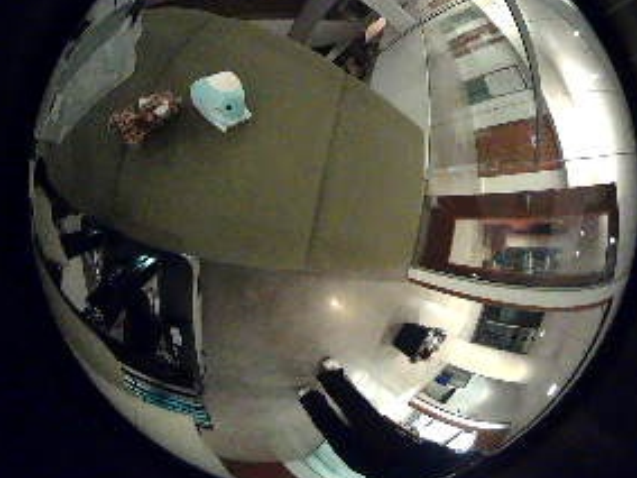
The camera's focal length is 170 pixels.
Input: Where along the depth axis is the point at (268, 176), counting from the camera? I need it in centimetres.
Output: 40.5 cm.
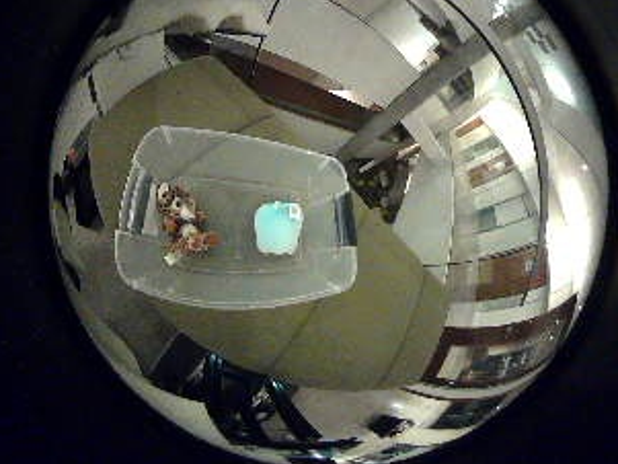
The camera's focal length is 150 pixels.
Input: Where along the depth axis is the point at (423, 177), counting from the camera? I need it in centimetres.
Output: 374.4 cm.
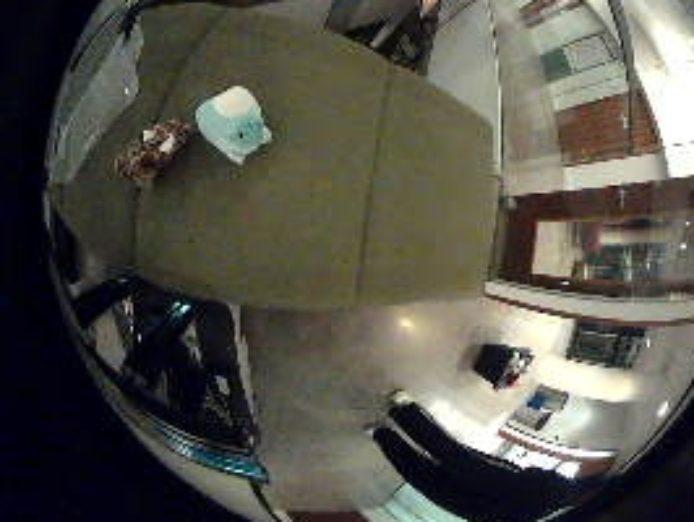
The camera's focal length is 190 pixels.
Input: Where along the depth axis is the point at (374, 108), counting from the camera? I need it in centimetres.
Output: 41.1 cm.
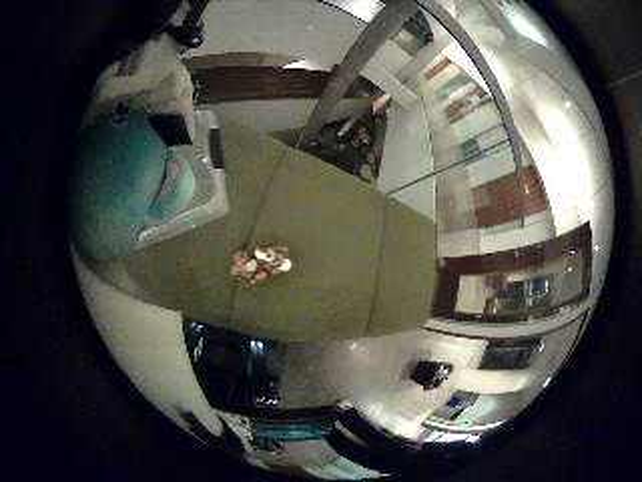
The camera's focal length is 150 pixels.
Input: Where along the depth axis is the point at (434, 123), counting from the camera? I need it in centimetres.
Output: 304.4 cm.
